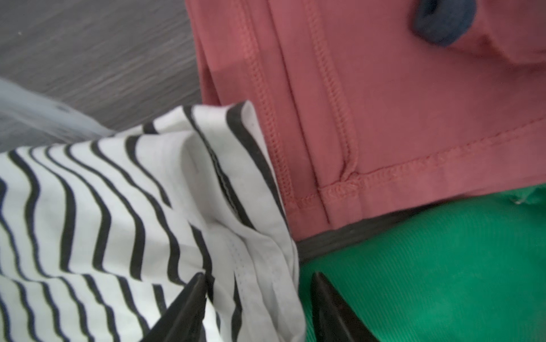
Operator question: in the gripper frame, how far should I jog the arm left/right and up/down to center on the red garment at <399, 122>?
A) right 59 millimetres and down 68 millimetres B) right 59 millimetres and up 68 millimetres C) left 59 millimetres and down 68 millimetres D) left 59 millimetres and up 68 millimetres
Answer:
B
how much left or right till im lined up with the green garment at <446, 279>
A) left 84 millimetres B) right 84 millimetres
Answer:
B
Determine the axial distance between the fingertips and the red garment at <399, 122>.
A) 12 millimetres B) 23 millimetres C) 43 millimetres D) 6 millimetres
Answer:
B
